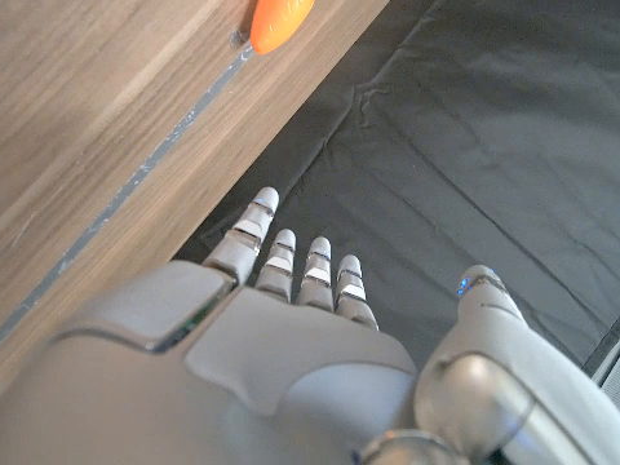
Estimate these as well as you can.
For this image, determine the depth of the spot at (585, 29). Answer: approximately 57.7 centimeters
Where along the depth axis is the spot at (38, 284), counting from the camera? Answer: approximately 28.5 centimeters
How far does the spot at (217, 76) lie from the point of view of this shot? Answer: approximately 29.9 centimeters
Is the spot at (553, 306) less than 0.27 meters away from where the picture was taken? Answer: no
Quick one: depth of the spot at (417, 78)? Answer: approximately 55.2 centimeters
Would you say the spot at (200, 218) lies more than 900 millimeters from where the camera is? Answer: no
